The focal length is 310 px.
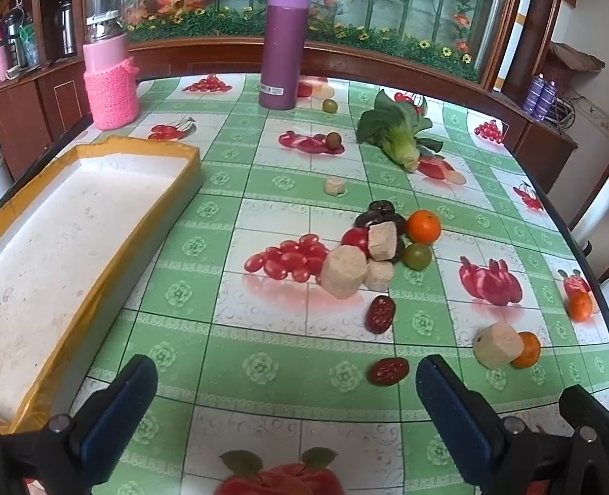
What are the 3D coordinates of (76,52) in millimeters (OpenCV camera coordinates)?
(-1015, -921, 922)

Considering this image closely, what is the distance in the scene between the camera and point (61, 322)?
0.586ft

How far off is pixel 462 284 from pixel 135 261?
0.929 ft

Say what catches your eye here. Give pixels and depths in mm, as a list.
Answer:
- tall purple flask [283,45]: 389 mm
- pink knitted sleeve [110,83]: 328 mm

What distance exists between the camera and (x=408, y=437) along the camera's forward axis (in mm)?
169

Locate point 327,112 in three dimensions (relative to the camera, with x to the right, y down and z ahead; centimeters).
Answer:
(4.0, -22.6, 48.5)

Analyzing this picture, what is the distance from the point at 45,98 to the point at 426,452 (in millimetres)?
1614

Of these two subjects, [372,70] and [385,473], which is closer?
[385,473]

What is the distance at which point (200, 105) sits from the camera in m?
0.455

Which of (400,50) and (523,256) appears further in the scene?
(400,50)

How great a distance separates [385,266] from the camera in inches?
9.57

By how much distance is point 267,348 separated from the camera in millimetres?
201

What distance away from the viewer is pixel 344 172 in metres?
0.361

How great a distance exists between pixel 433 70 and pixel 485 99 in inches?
10.89

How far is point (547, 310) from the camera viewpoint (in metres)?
0.264

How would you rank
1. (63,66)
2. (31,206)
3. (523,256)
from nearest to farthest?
(31,206) < (523,256) < (63,66)

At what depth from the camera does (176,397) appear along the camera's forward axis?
0.166m

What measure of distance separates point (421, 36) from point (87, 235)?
1.403m
